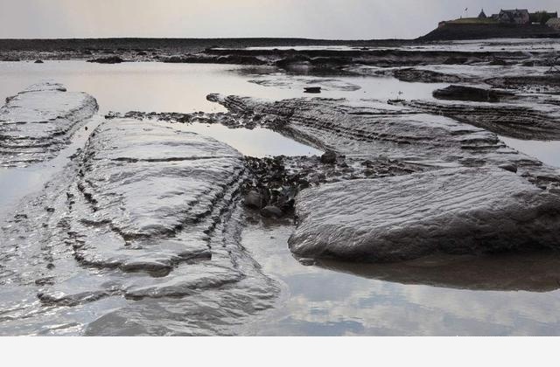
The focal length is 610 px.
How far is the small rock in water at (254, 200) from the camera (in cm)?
494.1
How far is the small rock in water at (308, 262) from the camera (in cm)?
371.9
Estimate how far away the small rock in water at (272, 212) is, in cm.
475.0
